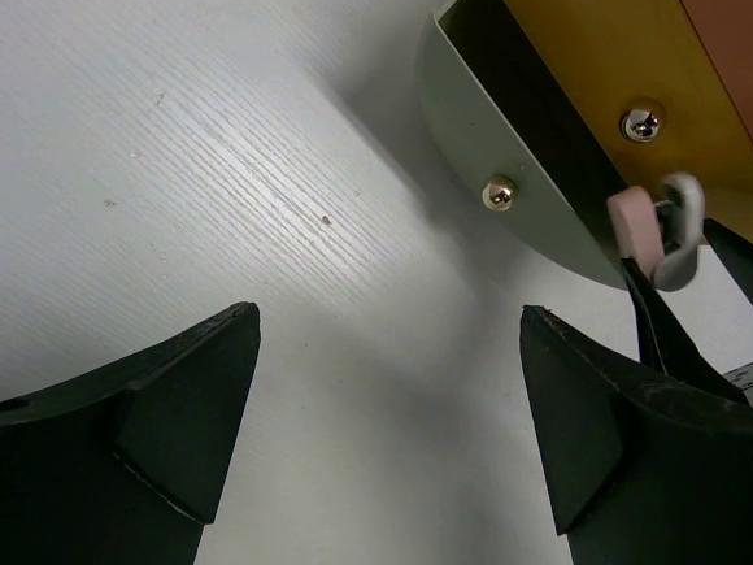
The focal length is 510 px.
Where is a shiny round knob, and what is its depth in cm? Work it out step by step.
Location: (500, 191)
Edges: (491, 210), (506, 178)
Span in pixels = √((506 − 491)² + (210 − 178)²) = 35 px
Physical span ≈ 2.1 cm
Distance = focal length × physical span / span in pixels = 510 × 2.1 / 35 = 30.6 cm
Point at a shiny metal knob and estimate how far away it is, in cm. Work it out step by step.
Location: (641, 122)
Edges: (621, 124), (661, 124)
Span in pixels = 661 − 621 = 40 px
Physical span ≈ 2.0 cm
Distance = focal length × physical span / span in pixels = 510 × 2.0 / 40 = 25.5 cm
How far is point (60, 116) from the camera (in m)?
0.255
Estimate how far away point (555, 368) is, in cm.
11.4
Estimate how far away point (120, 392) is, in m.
0.082
